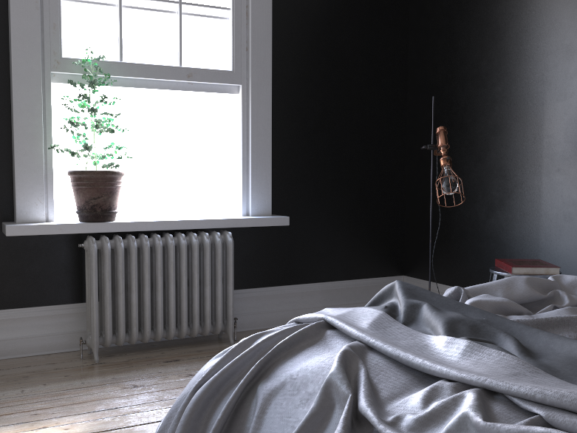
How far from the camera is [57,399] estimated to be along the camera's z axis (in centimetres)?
359

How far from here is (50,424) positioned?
323 centimetres

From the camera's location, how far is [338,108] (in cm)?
546

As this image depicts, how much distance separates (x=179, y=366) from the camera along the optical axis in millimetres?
4206

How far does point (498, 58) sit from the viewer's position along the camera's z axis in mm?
4824

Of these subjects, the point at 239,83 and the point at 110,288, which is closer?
the point at 110,288

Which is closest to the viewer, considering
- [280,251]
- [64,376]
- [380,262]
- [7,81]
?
[64,376]

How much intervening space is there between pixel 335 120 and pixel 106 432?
321 centimetres

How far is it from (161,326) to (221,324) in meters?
0.44

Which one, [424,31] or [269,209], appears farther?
[424,31]

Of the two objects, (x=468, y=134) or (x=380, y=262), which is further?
(x=380, y=262)

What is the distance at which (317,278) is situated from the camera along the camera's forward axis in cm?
547

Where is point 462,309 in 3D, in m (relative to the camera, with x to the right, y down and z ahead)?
(0.63, 0.34, 2.37)

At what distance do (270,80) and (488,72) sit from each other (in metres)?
1.63

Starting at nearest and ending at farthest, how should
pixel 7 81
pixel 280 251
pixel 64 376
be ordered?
pixel 64 376
pixel 7 81
pixel 280 251

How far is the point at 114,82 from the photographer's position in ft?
14.9

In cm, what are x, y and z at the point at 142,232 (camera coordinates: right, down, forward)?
(-106, 12, 476)

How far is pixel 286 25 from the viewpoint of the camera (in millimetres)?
5191

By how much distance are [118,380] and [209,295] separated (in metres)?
0.94

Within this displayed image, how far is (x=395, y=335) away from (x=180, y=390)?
1908 mm

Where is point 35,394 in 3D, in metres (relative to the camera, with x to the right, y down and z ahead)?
(-1.42, 1.00, 3.67)

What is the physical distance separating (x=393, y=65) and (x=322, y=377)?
13.6ft

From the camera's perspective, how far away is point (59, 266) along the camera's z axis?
4.50 metres
